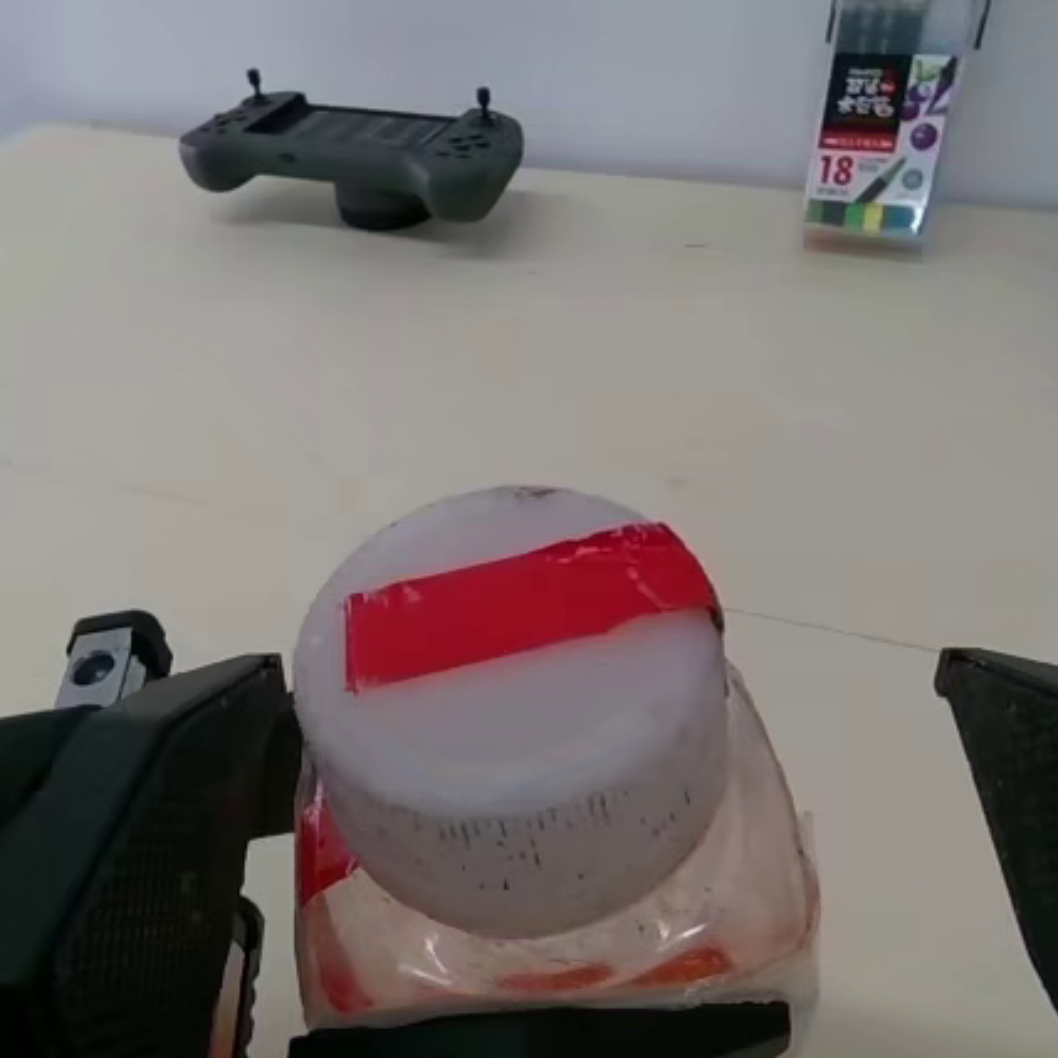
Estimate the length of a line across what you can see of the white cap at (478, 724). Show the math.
Physical span ≈ 3.9 cm
Edges: (321, 777), (720, 644)
Span in pixels = √((720 − 321)² + (777 − 644)²) = 421 px
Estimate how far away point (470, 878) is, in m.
0.087
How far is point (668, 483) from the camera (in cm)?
40.3
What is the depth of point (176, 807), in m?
0.074
